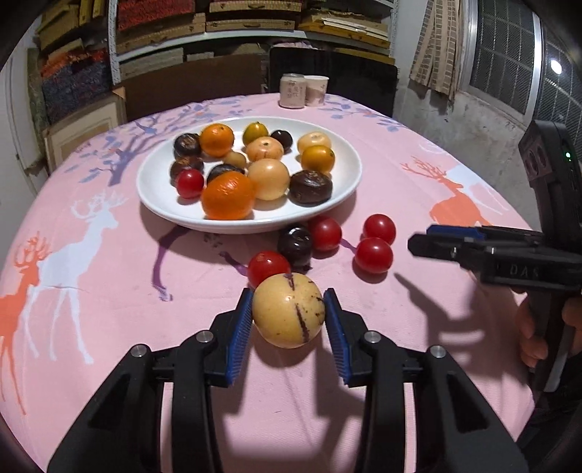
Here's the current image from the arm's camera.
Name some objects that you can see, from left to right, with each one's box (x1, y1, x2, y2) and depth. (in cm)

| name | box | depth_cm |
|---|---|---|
| white oval plate | [136, 116, 362, 234] | 20.7 |
| dark brown fruit | [170, 156, 204, 186] | 22.2 |
| dark brown fruit | [174, 133, 202, 158] | 25.5 |
| red cherry tomato | [176, 169, 204, 199] | 19.8 |
| dark brown fruit | [207, 164, 245, 185] | 20.8 |
| pale yellow round fruit | [222, 150, 247, 169] | 23.1 |
| pale yellow round fruit | [246, 136, 284, 162] | 24.0 |
| red cherry tomato | [247, 251, 291, 288] | 14.2 |
| pale yellow round fruit | [247, 159, 290, 201] | 19.2 |
| pale yellow round fruit | [252, 273, 325, 349] | 10.0 |
| dark brown fruit | [271, 130, 293, 153] | 27.4 |
| dark brown fruit | [277, 224, 313, 268] | 16.0 |
| beige can | [279, 73, 307, 109] | 45.1 |
| dark brown fruit | [288, 170, 333, 205] | 20.2 |
| pale yellow round fruit | [297, 131, 331, 154] | 25.7 |
| white paper cup | [304, 75, 329, 107] | 47.5 |
| red cherry tomato | [308, 216, 342, 252] | 17.3 |
| red cherry tomato | [355, 237, 393, 274] | 15.8 |
| red cherry tomato | [363, 214, 396, 245] | 17.8 |

